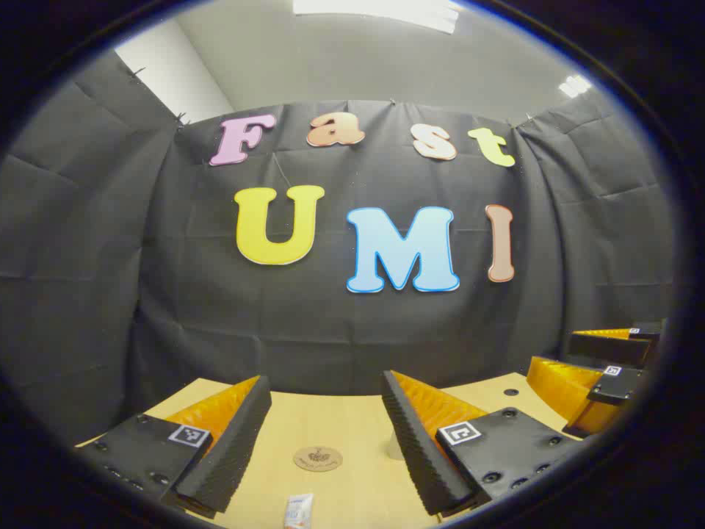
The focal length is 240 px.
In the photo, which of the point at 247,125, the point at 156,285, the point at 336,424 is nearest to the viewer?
the point at 336,424

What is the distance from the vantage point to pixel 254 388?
0.371 feet

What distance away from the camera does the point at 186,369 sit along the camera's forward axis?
0.707 metres

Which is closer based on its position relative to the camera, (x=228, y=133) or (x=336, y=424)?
(x=336, y=424)

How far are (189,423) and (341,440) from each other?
506mm

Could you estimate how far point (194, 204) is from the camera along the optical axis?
81.0 cm

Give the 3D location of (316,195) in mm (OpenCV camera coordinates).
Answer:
(-132, -303, 867)

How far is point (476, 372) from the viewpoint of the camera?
789 mm

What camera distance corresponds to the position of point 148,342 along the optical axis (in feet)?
2.279

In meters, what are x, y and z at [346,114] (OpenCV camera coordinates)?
(0.003, -0.830, 0.935)

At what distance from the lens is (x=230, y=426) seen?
0.069 meters

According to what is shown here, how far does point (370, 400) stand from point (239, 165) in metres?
1.138

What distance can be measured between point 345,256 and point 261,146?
0.684m

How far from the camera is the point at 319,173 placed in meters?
0.881

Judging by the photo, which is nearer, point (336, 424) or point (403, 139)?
point (336, 424)

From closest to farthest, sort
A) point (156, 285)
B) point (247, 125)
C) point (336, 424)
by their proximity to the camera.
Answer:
point (336, 424) → point (156, 285) → point (247, 125)

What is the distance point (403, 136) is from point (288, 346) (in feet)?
3.735

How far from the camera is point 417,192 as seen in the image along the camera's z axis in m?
0.903

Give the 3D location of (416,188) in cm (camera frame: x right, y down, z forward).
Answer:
(27.3, -35.5, 90.6)

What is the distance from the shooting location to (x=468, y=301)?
822 millimetres

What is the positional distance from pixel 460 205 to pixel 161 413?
1.307m

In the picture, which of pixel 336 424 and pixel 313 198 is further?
pixel 313 198

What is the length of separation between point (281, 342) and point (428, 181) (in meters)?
0.933
